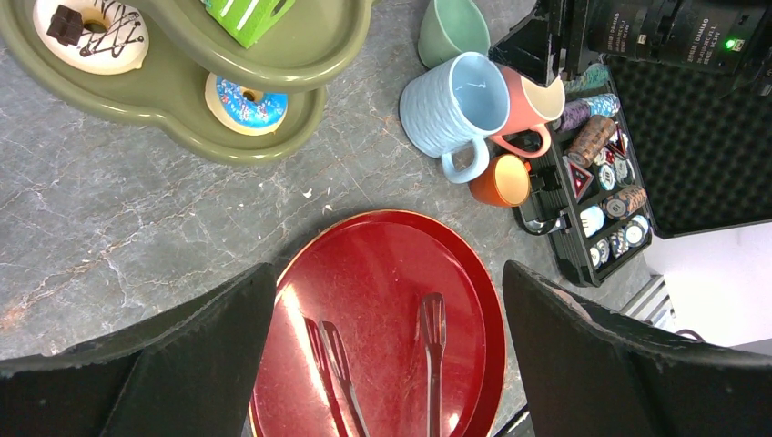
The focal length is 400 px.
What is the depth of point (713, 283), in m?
0.71
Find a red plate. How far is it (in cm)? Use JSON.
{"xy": [390, 257], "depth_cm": 42.6}
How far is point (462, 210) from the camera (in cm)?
49.9
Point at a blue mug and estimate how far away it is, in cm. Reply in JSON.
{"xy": [435, 97], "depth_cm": 41.1}
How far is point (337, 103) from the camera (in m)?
0.42
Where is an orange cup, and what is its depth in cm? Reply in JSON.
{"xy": [500, 188], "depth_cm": 46.2}
